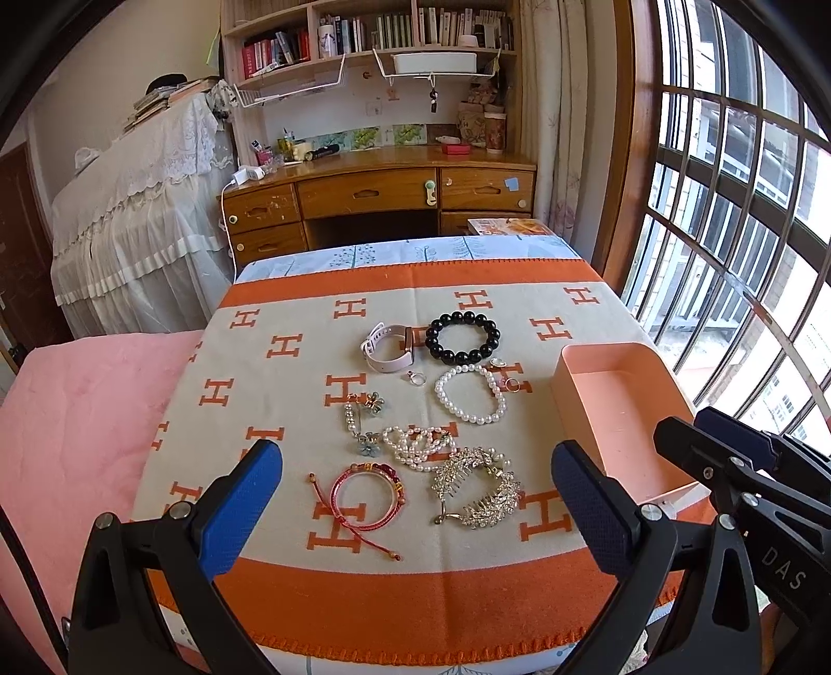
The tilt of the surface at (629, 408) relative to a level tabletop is 1°.
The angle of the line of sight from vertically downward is 48°.
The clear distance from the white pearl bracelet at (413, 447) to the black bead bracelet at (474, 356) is 3.4 inches.
